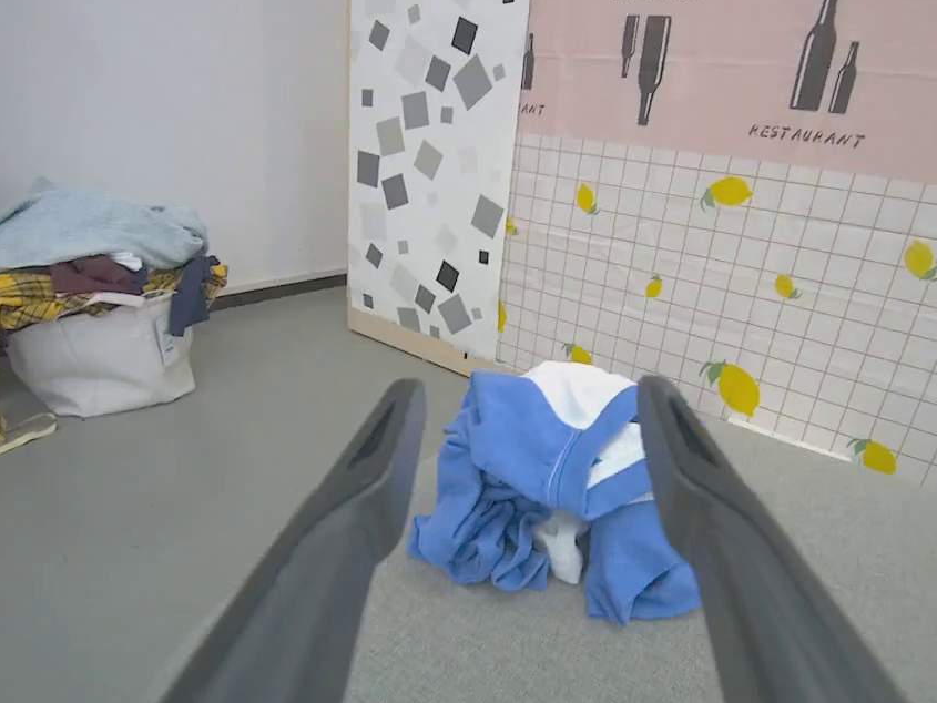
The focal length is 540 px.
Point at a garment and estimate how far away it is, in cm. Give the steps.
Position in the image: (556, 500)
Edge pixels: (553, 576), (605, 371)
Apparent size = √((605 − 553)² + (576 − 371)²) = 211 px
Physical size ≈ 13.1 cm
Depth = focal length × physical size ÷ apparent size = 540 × 13.1 ÷ 211 = 33.5 cm
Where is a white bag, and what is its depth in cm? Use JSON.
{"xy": [97, 354], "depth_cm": 106.2}
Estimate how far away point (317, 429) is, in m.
1.168
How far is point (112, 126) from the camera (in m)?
1.298
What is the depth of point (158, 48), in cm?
130.6
